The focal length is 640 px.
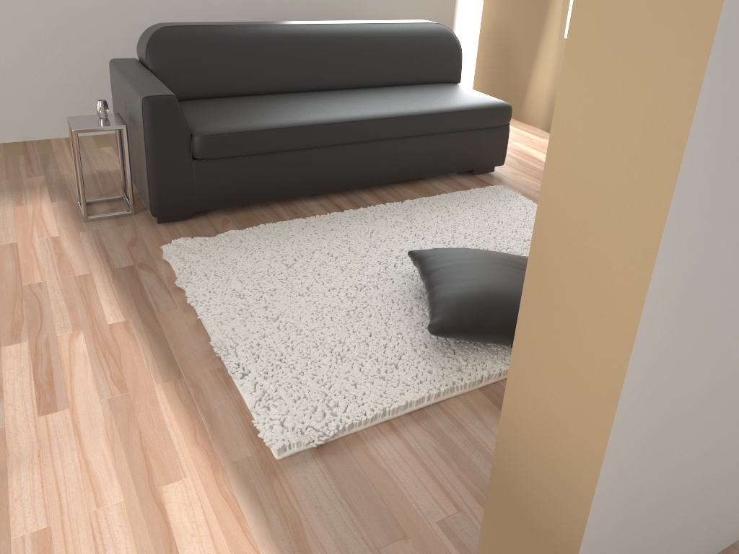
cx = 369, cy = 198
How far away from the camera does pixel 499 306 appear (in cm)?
224

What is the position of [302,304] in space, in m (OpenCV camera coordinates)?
(-0.26, 0.41, 2.46)

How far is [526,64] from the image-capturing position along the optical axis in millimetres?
5164

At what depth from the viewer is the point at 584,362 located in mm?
1112

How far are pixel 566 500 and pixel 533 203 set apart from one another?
8.15ft

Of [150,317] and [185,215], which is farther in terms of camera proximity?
[185,215]

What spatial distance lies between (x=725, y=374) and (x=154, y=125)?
2444 mm

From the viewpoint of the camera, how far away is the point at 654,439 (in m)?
1.17

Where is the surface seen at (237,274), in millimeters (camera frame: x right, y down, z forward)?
(-549, 317, 2646)

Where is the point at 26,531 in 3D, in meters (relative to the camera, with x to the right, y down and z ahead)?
(-0.83, 0.80, 1.53)

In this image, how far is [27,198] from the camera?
3.30 meters

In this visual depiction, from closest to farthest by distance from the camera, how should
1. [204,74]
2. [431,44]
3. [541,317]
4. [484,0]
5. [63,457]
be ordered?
[541,317]
[63,457]
[204,74]
[431,44]
[484,0]

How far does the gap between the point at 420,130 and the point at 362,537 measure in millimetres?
2396

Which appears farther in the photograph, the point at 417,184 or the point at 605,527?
the point at 417,184

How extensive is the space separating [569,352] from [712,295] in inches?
10.1

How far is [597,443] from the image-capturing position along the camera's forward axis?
1111mm

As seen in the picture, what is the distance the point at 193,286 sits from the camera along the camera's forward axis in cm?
255

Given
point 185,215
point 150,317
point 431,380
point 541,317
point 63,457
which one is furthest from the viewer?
point 185,215

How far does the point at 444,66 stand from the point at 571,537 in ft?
11.3

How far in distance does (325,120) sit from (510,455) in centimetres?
226

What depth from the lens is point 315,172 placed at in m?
3.39

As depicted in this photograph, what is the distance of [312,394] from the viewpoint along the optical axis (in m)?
1.99

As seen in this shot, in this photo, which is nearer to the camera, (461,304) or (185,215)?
(461,304)
